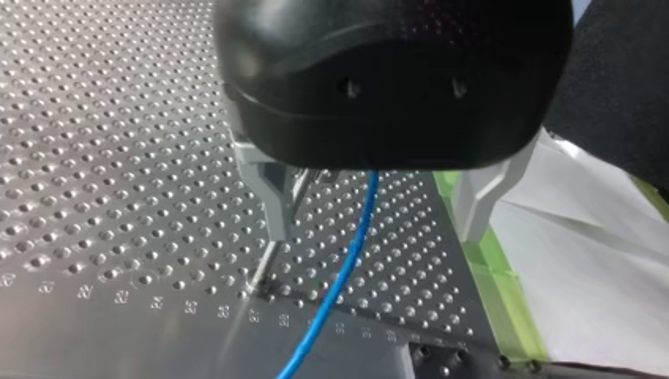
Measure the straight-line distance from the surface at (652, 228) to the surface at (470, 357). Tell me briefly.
Around 47.8 centimetres, point to point.
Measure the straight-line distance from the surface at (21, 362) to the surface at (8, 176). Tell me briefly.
Around 13.8 centimetres, point to point.
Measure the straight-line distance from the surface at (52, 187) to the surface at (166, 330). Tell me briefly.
Around 13.2 centimetres, point to point.
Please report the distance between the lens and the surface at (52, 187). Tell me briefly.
Estimated at 32.3 centimetres.
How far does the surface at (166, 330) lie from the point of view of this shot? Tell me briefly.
Looks like 28.1 centimetres.
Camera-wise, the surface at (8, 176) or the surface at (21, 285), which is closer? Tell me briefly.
The surface at (21, 285), it seems.
